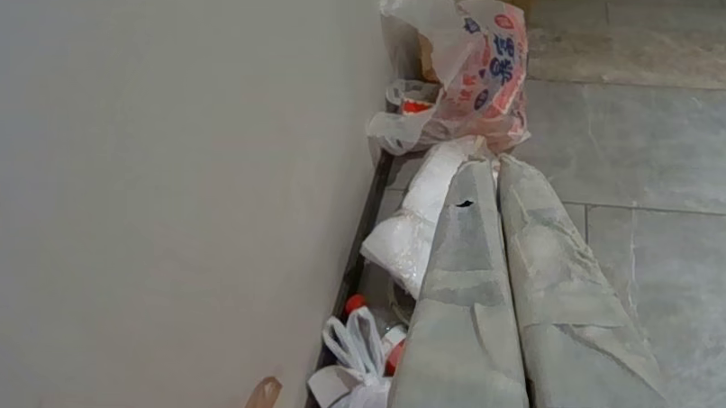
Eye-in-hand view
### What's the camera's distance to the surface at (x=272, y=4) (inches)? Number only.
23.1

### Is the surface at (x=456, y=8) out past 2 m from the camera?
No

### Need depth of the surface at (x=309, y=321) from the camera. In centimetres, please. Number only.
76.9

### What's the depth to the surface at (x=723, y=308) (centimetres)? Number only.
81.7

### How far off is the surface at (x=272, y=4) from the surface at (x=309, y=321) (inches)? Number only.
15.3

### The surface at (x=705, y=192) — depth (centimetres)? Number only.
97.7

